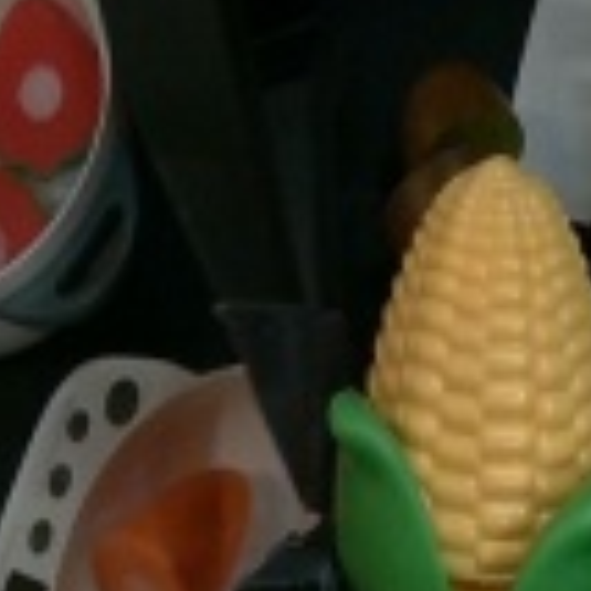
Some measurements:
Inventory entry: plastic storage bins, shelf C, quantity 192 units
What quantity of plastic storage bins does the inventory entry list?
The entry lists 192 units of plastic storage bins.
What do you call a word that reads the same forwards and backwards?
A palindrome
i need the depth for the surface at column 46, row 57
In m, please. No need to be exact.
Roughly 0.34 m
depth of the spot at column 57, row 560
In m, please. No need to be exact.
Roughly 0.26 m
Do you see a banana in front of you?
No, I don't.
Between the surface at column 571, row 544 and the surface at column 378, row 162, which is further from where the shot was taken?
The surface at column 378, row 162
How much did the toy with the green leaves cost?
I can't tell its price from the photo.
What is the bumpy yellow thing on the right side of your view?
A toy ear of corn
